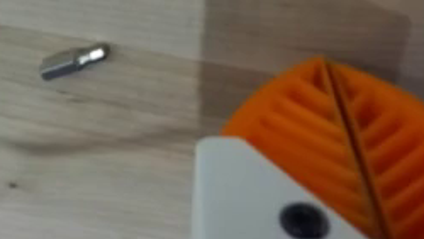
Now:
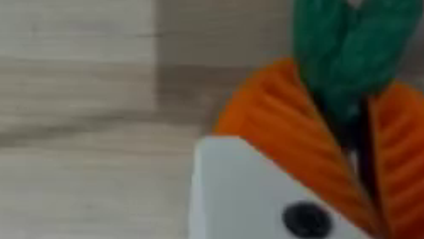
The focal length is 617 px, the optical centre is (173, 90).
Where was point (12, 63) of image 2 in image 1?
[155, 58]
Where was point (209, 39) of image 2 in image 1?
[371, 64]
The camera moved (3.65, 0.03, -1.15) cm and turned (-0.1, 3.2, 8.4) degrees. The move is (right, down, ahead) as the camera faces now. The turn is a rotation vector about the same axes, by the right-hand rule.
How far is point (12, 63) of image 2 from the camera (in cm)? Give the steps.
Same point in image 1: (155, 58)
Lens distortion: small
Without the rotation = (155, 58) rotated by (0.1, -3.2, -8.4) degrees = (116, 62)
Parallax in x = 116 - 12 = 104 px
Pixels from centre = 116 - 173 = -57 px
Depth = (focal length · move right - pixels from centre · move ahead) / parallax = (617 · 3.65 - (-57) · (-1.15)) / 104 = (2252.05 - 65.55) / 104 = 2186.5 / 104 = 21.0 cm
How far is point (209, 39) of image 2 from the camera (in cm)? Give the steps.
Same point in image 1: (371, 64)
Lens distortion: small
Without the rotation = (371, 64) rotated by (0.1, -3.2, -8.4) degrees = (328, 38)
Parallax in x = 328 - 209 = 119 px
Pixels from centre = 328 - 173 = 155 px
Depth = (focal length · move right - pixels from centre · move ahead) / parallax = (617 · 3.65 - 155 · (-1.15)) / 119 = (2252.05 - (-178.25)) / 119 = 2430.3 / 119 = 20.4 cm
